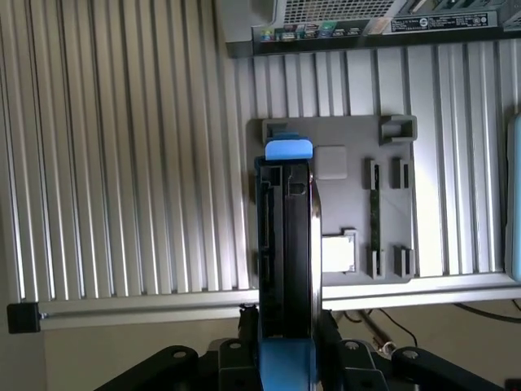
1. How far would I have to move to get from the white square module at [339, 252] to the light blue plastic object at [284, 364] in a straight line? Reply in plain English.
Best guess: 0.296 m.
